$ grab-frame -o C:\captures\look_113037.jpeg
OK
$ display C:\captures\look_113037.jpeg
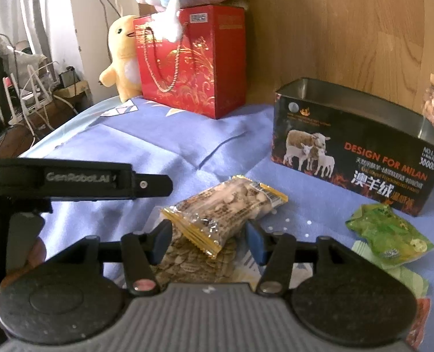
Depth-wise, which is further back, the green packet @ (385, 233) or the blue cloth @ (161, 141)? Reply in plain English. As for the green packet @ (385, 233) and the blue cloth @ (161, 141), the farther away is the blue cloth.
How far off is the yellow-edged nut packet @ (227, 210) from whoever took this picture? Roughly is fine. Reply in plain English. The depth at the yellow-edged nut packet @ (227, 210) is 6 inches.
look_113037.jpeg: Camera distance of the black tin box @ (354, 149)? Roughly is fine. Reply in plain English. The photo places the black tin box @ (354, 149) at a depth of 7 inches.
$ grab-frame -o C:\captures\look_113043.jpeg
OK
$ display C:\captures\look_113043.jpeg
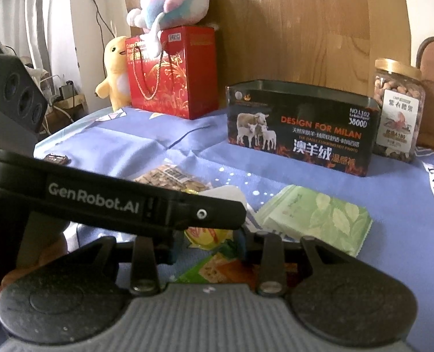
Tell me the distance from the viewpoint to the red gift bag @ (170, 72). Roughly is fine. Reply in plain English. The photo places the red gift bag @ (170, 72) at a depth of 16 inches.
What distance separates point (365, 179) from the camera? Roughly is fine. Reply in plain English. From the viewpoint of this photo, point (365, 179) is 8 inches away.
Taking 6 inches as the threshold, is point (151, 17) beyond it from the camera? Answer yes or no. Yes
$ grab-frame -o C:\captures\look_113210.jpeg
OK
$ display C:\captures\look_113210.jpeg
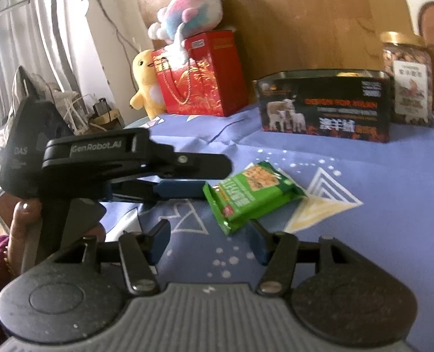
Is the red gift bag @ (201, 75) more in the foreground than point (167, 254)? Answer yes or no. No
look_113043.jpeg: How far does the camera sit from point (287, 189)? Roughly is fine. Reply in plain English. From where the picture was taken, point (287, 189) is about 7 inches away.
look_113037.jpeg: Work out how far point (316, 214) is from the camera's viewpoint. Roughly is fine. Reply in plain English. Judging by eye, point (316, 214) is 7 inches from the camera.
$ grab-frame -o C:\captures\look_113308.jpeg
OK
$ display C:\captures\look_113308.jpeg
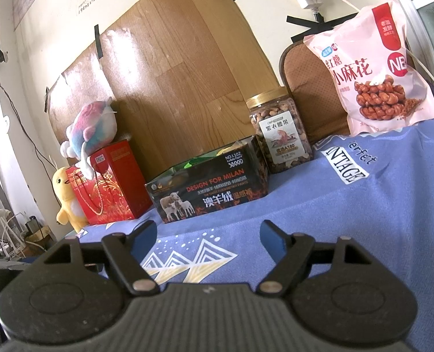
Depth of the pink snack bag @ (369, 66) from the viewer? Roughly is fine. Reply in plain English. Along the camera's viewing axis, the pink snack bag @ (369, 66) is 11 inches out.
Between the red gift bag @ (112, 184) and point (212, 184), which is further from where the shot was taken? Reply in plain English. Comparing the red gift bag @ (112, 184) and point (212, 184), the more distant object is the red gift bag @ (112, 184).
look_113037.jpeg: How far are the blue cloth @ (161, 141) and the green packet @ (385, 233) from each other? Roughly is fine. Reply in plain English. The estimated distance from the green packet @ (385, 233) to the blue cloth @ (161, 141) is 11 inches.
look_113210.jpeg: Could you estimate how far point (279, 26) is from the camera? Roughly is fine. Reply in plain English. The estimated depth of point (279, 26) from the camera is 15 inches.
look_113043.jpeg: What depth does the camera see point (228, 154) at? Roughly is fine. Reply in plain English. Point (228, 154) sits 11 inches from the camera.
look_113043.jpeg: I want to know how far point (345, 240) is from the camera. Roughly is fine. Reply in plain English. Point (345, 240) sits 5 inches from the camera.
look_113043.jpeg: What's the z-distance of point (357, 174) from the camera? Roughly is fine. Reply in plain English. Point (357, 174) lies at roughly 9 inches from the camera.
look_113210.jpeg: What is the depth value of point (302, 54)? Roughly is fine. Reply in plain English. Looking through the camera, point (302, 54) is about 15 inches away.
